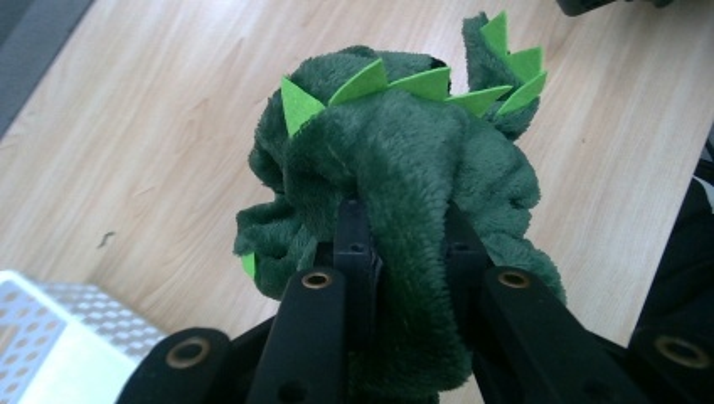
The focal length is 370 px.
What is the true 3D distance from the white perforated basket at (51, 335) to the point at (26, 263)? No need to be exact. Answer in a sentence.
They're about 8 cm apart.
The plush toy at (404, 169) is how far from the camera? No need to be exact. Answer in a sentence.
The plush toy at (404, 169) sits about 8 cm away.
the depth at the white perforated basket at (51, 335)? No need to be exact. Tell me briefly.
Somewhere near 31 cm.
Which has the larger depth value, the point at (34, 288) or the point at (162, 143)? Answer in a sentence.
My answer is the point at (162, 143).
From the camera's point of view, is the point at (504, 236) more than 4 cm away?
Yes
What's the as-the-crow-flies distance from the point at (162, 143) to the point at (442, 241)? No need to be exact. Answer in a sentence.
I get 35 cm.
